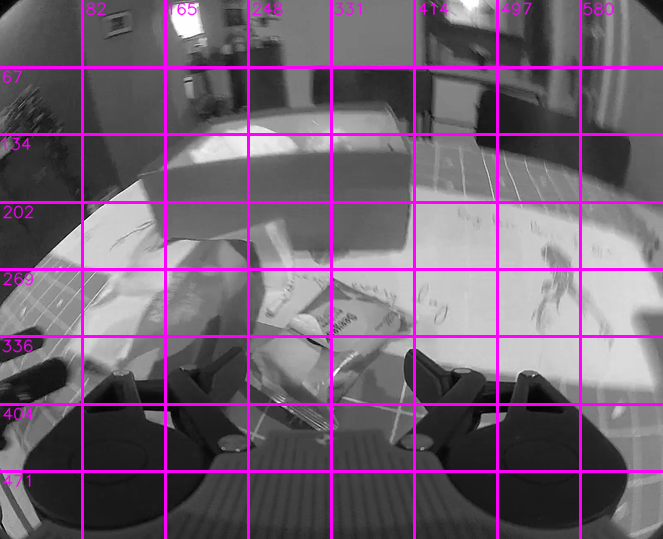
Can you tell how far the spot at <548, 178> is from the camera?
Approximately 46.2 cm

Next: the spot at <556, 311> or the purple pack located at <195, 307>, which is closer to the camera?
The purple pack located at <195, 307>

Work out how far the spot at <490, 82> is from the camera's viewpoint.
Approximately 141.0 cm

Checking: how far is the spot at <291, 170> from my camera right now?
Approximately 27.9 cm

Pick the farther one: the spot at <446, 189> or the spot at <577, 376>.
The spot at <446, 189>

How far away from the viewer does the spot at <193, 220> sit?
Approximately 32.7 cm

